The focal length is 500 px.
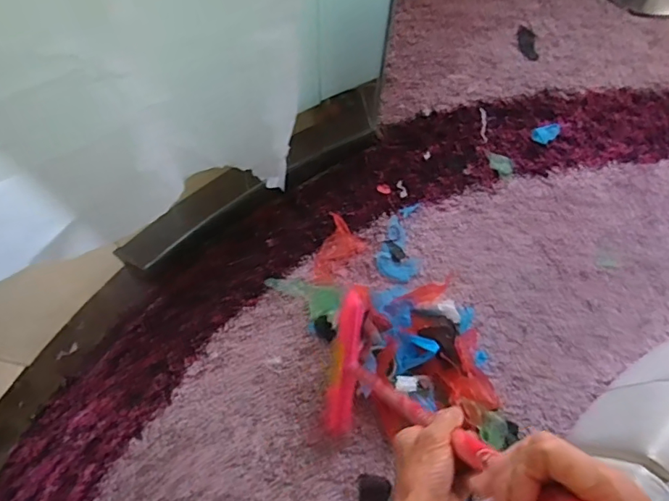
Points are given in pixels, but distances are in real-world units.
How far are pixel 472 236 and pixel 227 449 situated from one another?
81.6 centimetres

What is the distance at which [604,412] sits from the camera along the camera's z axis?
108.9 cm

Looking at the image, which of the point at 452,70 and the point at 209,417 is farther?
the point at 452,70

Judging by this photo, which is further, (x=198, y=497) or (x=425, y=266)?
(x=425, y=266)

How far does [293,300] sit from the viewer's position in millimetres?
1255

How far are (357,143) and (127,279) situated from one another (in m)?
0.712

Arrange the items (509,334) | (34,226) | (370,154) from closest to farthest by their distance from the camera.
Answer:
(34,226)
(509,334)
(370,154)

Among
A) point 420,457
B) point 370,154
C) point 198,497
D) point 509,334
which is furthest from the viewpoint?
point 370,154

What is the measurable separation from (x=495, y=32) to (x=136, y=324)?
135.8 centimetres

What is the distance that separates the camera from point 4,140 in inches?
22.43

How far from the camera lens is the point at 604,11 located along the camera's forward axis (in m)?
1.608

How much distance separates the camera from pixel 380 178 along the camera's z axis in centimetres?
138.0

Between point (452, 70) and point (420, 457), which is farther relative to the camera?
point (452, 70)

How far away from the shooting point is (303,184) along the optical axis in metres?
1.334

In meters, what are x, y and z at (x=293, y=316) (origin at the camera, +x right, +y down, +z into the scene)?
(-0.103, 0.166, 1.246)

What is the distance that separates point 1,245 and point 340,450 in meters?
0.802

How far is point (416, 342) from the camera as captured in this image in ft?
3.813

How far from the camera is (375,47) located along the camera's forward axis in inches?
40.91

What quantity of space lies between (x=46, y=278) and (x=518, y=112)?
145.3 centimetres

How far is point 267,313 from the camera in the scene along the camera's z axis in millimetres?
1244

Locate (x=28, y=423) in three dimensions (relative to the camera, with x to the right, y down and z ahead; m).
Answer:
(-0.713, 0.403, 1.161)

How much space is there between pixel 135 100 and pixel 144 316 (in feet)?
2.345

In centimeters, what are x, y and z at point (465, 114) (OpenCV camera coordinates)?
(38.5, -39.8, 145.4)
